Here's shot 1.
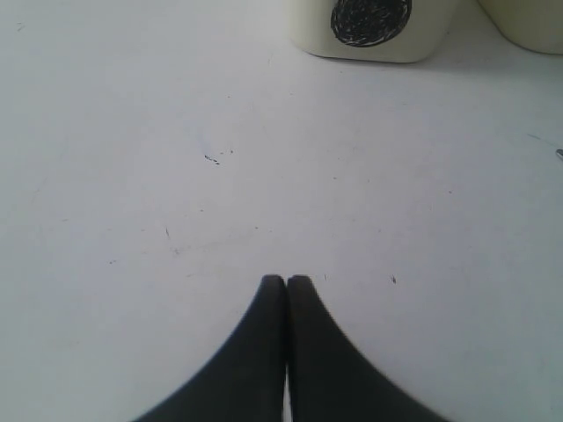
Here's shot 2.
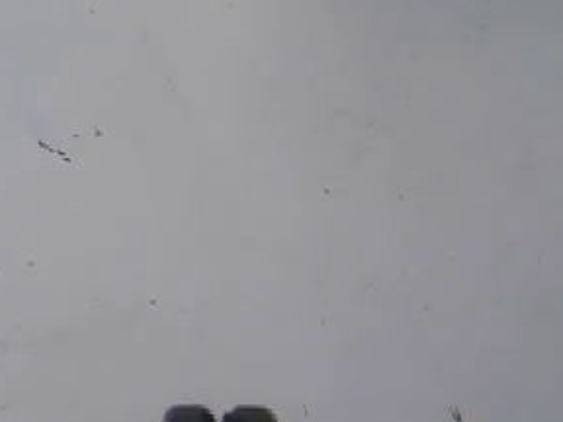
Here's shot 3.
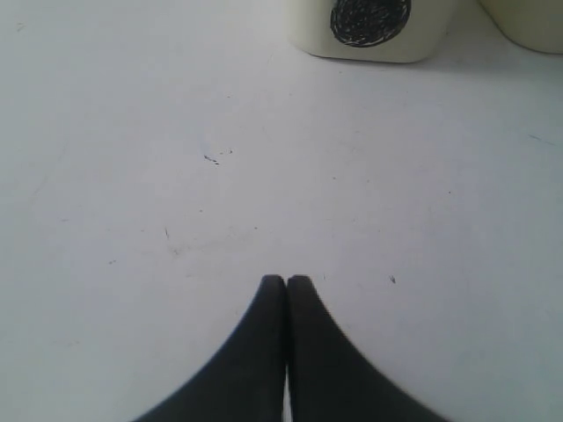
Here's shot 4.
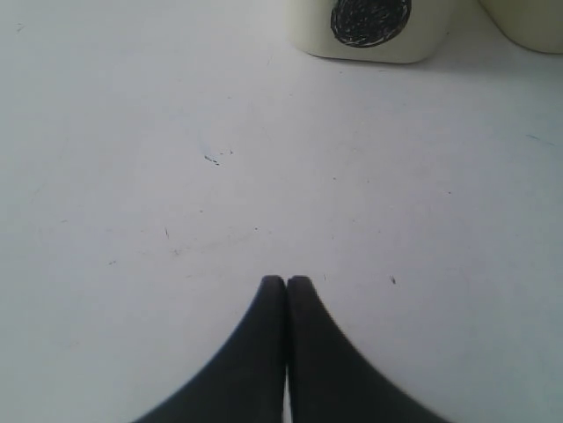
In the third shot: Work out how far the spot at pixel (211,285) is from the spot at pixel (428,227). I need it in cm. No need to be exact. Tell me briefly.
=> Close to 12 centimetres.
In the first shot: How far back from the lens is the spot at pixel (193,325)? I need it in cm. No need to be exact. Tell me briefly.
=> It's 20 centimetres away.
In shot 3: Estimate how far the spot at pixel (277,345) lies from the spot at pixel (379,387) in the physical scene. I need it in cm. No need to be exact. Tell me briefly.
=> approx 2 centimetres
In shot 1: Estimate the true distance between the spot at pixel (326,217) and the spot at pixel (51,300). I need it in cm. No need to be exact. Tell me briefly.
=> The distance is about 15 centimetres.
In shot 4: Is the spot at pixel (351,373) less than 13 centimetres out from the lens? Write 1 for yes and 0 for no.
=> 1
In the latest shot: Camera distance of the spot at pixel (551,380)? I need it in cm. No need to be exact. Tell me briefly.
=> Roughly 18 centimetres from the viewpoint.
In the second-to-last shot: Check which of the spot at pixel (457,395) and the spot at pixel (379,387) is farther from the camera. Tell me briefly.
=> The spot at pixel (457,395), by depth.
